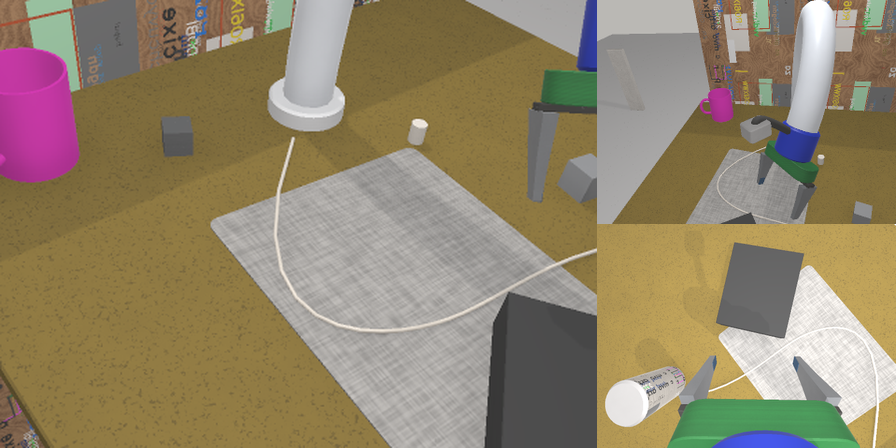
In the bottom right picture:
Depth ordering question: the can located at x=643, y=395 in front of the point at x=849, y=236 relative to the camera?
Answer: Yes.
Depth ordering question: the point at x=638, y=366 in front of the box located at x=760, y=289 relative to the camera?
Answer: No.
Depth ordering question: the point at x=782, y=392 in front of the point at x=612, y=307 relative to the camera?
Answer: Yes.
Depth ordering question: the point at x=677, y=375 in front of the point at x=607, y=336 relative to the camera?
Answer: Yes.
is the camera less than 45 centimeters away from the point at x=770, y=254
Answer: Yes.
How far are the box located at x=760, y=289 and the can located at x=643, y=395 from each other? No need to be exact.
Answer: Just about 27 centimeters.
